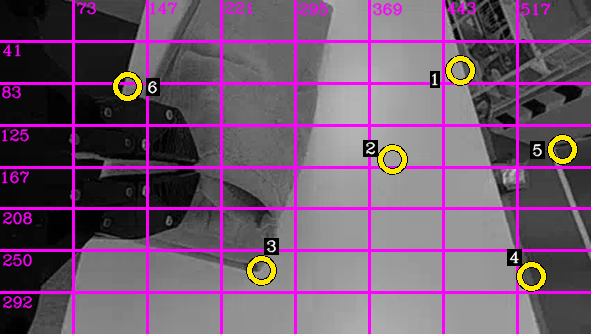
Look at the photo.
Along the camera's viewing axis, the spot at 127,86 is 30cm out.
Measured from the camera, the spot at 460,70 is 64cm away.
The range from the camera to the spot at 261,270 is 30cm.
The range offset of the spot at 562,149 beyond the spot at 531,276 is 82cm.
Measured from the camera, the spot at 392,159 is 44cm away.
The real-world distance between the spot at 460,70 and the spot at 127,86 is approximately 63cm.
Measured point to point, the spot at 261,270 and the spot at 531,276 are 243cm apart.
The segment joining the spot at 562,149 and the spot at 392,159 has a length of 336cm.
